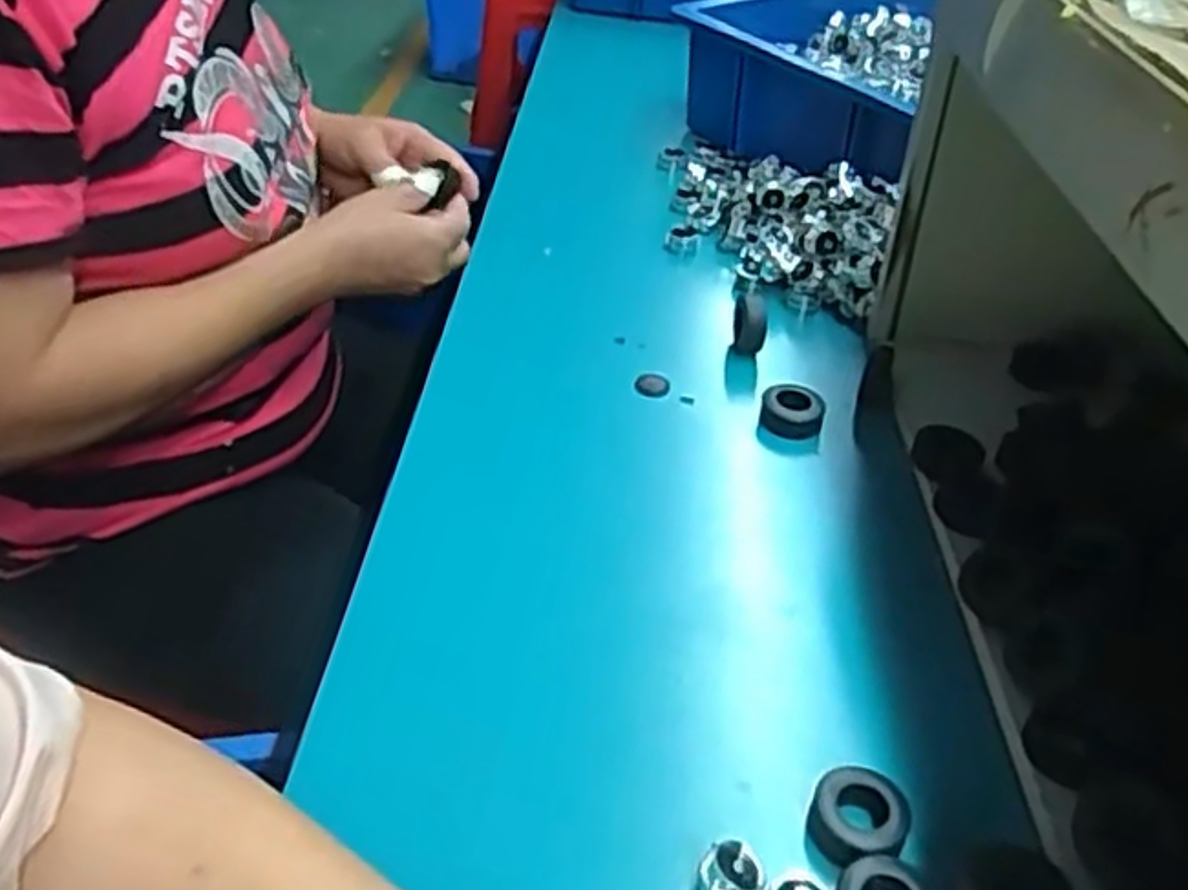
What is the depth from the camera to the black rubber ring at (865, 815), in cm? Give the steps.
Edges: (806, 817), (912, 817)
Physical span across the view ≈ 4.1 cm
Span in the image = 912 − 806 = 106 px
Focal length ≈ 1100 px
Depth = focal length × physical span ÷ span in the image = 1100 × 4.1 ÷ 106 = 42.5 cm
